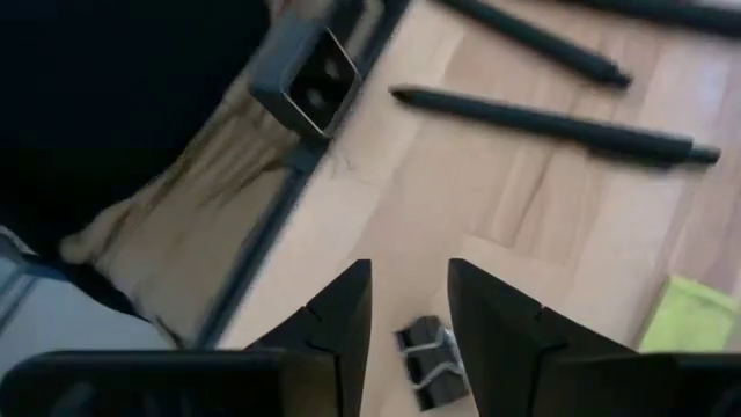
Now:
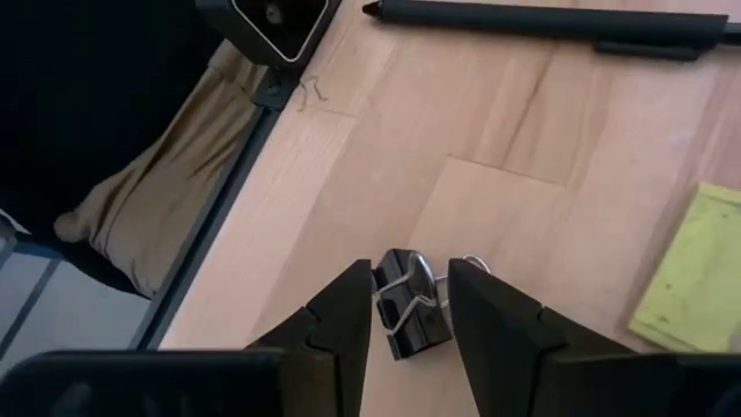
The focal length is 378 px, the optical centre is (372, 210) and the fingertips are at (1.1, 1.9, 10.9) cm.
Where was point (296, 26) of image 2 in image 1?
[331, 104]
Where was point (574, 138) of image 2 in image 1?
[572, 226]
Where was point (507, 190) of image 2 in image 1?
[516, 267]
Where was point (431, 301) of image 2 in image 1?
[456, 367]
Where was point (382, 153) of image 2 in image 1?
[407, 223]
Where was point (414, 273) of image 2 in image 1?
[442, 344]
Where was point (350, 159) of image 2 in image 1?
[377, 226]
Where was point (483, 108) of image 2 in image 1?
[495, 191]
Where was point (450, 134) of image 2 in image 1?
[467, 212]
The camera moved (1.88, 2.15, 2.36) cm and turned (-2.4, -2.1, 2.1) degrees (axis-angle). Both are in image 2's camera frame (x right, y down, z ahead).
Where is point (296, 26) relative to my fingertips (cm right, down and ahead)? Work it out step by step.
In image 1: (331, 104)
Lens distortion: small
With the camera's turn undone = (331, 104) rotated by (2.4, 2.1, -2.1) degrees = (340, 88)
Disparity in y = 88 - 26 = 62 px
Pixels from centre = 88 - 210 = -122 px
Depth = (focal length * move down - pixels from centre * move ahead) / disparity = (378 * 2.15 - (-122) * 2.36) / 62 = (812.7 - (-287.92)) / 62 = 1100.62 / 62 = 17.8 cm
Right of the camera = (x - centre x) * depth / focal length = (296 - 372) * 17.8 / 378 = -3.6 cm
Down from the camera = (y - centre y) * depth / focal length = (26 - 210) * 17.8 / 378 = -8.7 cm
Offset = (right, down, depth) - fingertips = (-3.6, -8.7, 17.8) - (1.1, 1.9, 10.9) = (-4.7, -10.6, 6.9) cm
Between the fingers? no
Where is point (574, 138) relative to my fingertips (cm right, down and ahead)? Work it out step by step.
In image 1: (572, 226)
Lens distortion: small
With the camera's turn undone = (572, 226) rotated by (2.4, 2.1, -2.1) degrees = (590, 203)
Disparity in y = 203 - 138 = 65 px
Pixels from centre = 203 - 210 = -7 px
Depth = (focal length * move down - pixels from centre * move ahead) / disparity = (378 * 2.15 - (-7) * 2.36) / 65 = (812.7 - (-16.52)) / 65 = 829.22 / 65 = 12.8 cm
Right of the camera = (x - centre x) * depth / focal length = (574 - 372) * 12.8 / 378 = 6.8 cm
Down from the camera = (y - centre y) * depth / focal length = (138 - 210) * 12.8 / 378 = -2.4 cm
Offset = (right, down, depth) - fingertips = (6.8, -2.4, 12.8) - (1.1, 1.9, 10.9) = (5.7, -4.3, 1.9) cm
Between the fingers? no
